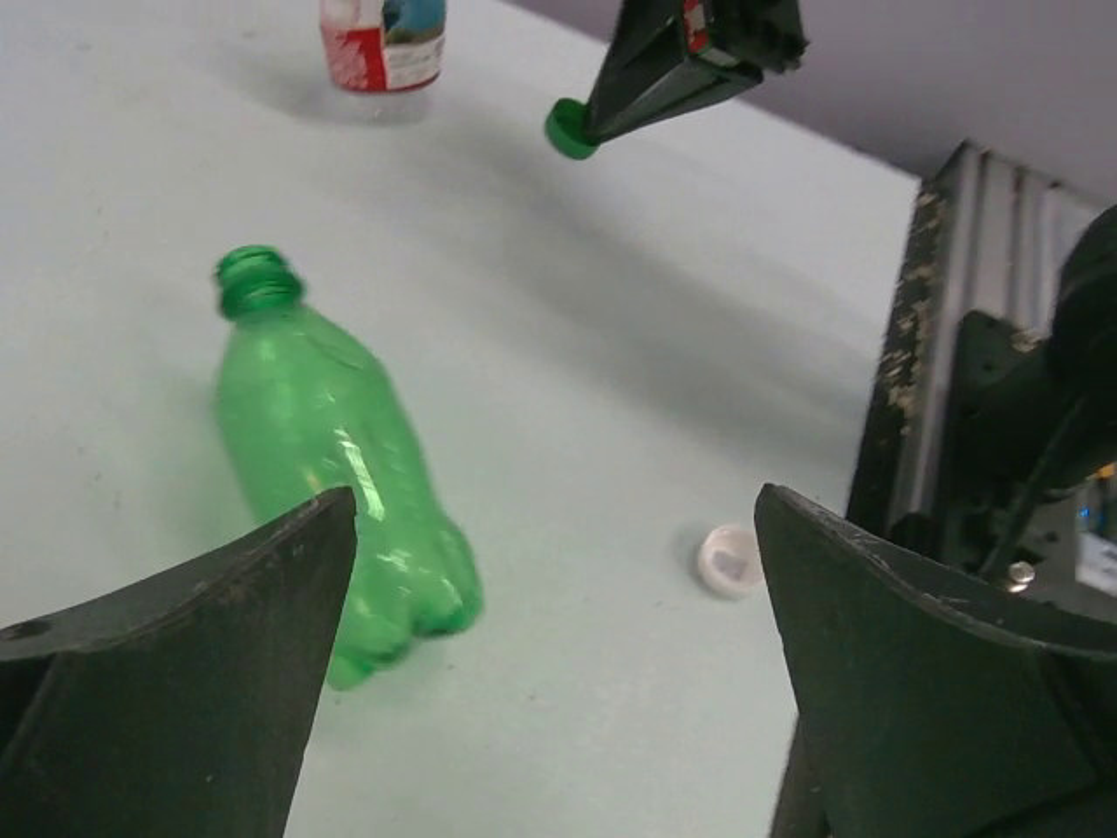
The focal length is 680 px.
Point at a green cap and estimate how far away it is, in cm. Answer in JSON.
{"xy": [568, 138], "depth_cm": 34.1}
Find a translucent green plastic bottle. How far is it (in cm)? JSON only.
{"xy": [311, 419], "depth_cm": 22.8}
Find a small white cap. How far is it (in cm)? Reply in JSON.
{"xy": [730, 571], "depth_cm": 30.4}
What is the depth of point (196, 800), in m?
0.086
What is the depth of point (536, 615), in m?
0.278
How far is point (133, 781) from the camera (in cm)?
7.3
